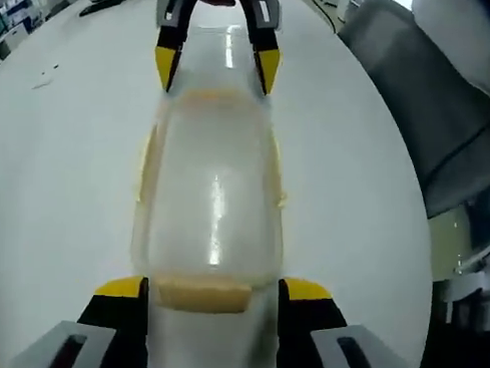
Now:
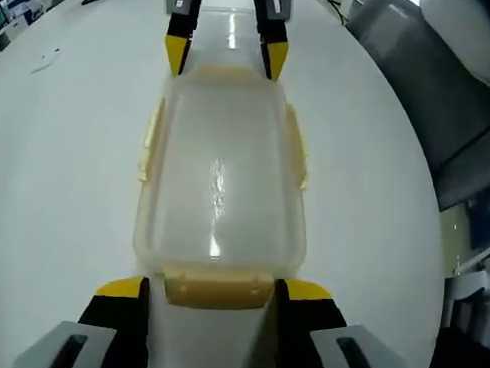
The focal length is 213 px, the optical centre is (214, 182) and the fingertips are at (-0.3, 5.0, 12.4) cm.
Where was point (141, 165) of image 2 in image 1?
[135, 188]
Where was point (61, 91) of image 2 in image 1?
[61, 109]
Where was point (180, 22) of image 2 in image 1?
[169, 34]
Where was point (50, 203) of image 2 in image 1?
[53, 215]
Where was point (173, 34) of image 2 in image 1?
[162, 46]
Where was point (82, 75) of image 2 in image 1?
[81, 93]
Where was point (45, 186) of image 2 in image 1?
[48, 199]
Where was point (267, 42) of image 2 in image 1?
[259, 50]
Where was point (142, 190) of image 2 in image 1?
[137, 208]
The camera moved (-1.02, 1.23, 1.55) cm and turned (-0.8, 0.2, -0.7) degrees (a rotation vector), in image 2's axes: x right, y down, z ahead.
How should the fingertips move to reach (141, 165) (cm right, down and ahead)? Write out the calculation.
Match in image 1: (135, 188)
Lens distortion: small
Without the rotation = (135, 188) rotated by (0.8, -0.2, 0.7) degrees = (134, 184)
Shift in y = 184 - 165 = 19 px
Pixels from centre = 184 - 182 = 2 px
Depth = (focal length × move down - pixels from centre × move ahead) / shift = (213 × 1.23 - 2 × 1.55) / 19 = (261.99 - 3.1) / 19 = 258.89 / 19 = 13.6 cm
Right of the camera ≈ -4.9 cm
Down from the camera ≈ -1.1 cm
Offset = (right, down, depth) - fingertips = (-4.9, -1.1, 13.6) - (-0.3, 5.0, 12.4) = (-4.6, -6.1, 1.2) cm
Is that point where the fingertips would close? no
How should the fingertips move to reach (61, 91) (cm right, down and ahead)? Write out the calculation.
Match in image 1: (61, 109)
Lens distortion: too large to triangulate
Estimated depth ≈ 20.2 cm
Right of the camera ≈ -19.7 cm
Down from the camera ≈ -11.6 cm
Offset = (right, down, depth) - fingertips = (-19.7, -11.6, 20.2) - (-0.3, 5.0, 12.4) = (-19.4, -16.6, 7.8) cm
Is that point where the fingertips would close? no
